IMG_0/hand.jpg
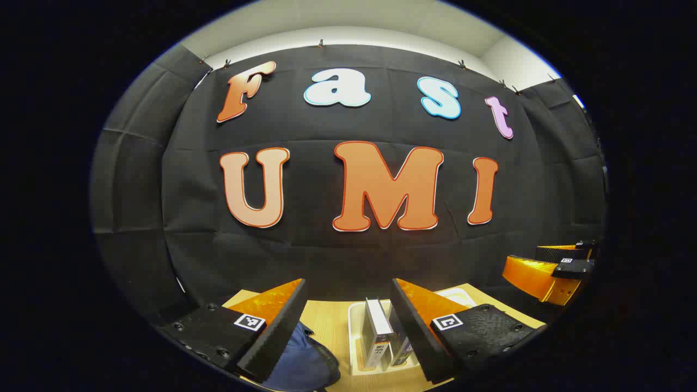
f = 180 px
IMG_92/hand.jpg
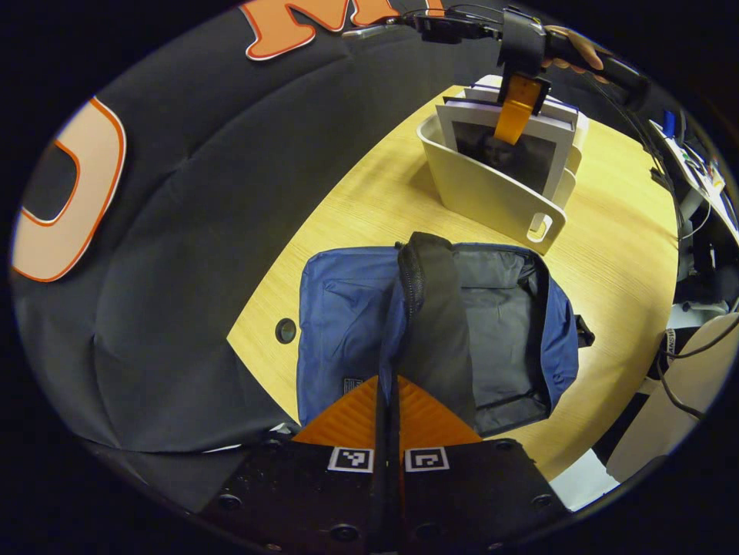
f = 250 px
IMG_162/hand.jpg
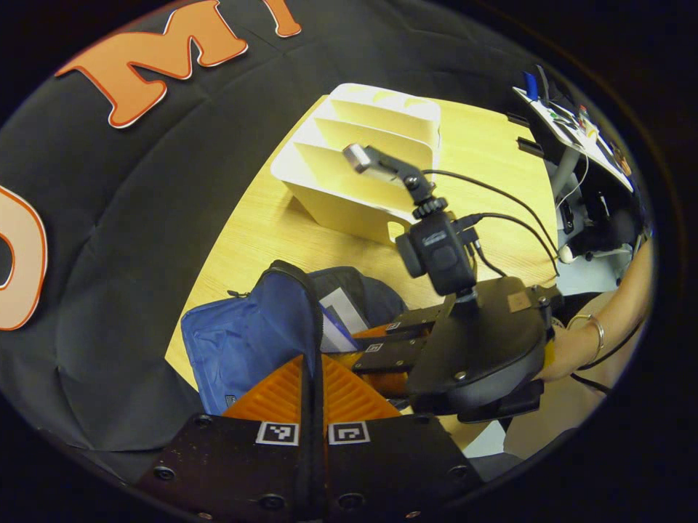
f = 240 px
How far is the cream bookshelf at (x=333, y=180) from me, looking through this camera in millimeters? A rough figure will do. Around 438 millimetres
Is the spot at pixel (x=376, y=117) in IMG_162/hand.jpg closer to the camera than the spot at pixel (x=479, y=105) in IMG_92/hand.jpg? No
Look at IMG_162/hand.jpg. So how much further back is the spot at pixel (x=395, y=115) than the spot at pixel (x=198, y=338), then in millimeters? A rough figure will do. Around 63 millimetres
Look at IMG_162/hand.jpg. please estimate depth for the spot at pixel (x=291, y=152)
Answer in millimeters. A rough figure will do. Around 358 millimetres
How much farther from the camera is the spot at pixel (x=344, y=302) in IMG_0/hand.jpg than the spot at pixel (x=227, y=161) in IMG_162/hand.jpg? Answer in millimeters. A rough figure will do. 168 millimetres
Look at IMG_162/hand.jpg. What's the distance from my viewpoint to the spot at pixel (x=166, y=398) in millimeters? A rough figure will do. Around 361 millimetres
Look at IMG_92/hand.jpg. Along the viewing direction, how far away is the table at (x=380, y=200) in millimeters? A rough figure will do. Around 489 millimetres
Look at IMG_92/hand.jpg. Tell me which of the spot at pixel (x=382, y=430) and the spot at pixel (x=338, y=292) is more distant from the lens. The spot at pixel (x=338, y=292)
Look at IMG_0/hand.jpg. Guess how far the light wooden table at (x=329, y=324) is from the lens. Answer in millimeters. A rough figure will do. Around 463 millimetres
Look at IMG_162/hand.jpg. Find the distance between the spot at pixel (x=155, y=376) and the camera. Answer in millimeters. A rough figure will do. Around 370 millimetres
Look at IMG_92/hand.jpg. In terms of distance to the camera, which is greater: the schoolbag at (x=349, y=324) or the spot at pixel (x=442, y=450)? The schoolbag at (x=349, y=324)
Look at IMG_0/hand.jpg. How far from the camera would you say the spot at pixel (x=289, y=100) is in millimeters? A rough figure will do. Around 538 millimetres
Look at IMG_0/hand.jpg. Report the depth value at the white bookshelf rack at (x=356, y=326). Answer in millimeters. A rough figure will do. Around 349 millimetres
